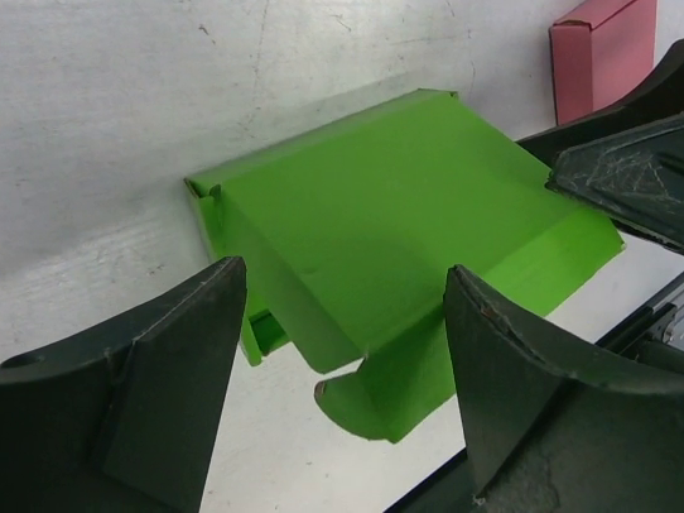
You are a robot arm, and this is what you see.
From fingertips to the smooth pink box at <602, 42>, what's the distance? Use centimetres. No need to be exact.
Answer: Approximately 25 cm
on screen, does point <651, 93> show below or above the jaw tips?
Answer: Above
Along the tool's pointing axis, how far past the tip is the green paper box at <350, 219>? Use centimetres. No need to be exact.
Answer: Approximately 2 cm
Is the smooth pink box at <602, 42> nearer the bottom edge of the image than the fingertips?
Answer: No
